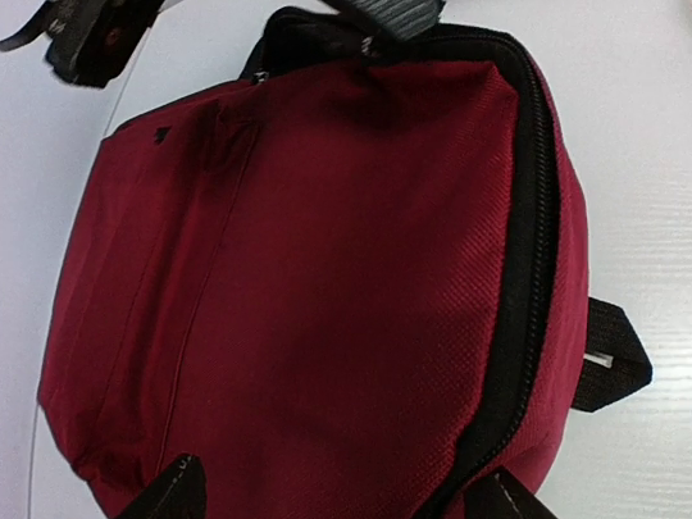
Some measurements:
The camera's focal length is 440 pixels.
> Are the camera and the point at (634,107) separated by more than 50 centimeters?
no
> Could you tell me how far apart the point at (180,381) and the point at (373,379) really are in cm? Number only.
12.2
> Along the optical axis, what's the offset from the point at (373,379) to the point at (620,124) in cm? Number only.
9.0
> For this image, determine the depth of the point at (21,57). (Unit: cm) Number only.
46.3
> Checking: how far is the point at (262,262) from my camera right now in cm? Number only.
18.8
> For the log: distance between the point at (620,124) and the point at (634,107) in cm? Number only.
1.7
